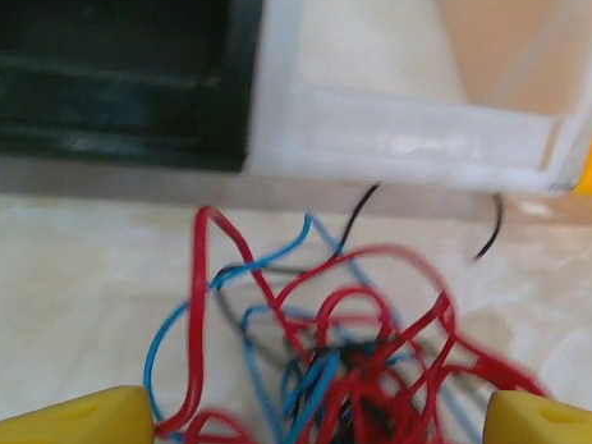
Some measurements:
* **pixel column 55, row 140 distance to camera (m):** 0.14
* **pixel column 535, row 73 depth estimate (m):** 0.20
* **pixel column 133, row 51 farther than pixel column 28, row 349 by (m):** 0.06
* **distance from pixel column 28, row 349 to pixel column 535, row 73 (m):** 0.21
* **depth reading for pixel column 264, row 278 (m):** 0.17
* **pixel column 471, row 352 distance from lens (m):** 0.17
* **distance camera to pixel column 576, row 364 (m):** 0.18
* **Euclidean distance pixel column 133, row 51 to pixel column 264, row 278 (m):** 0.11
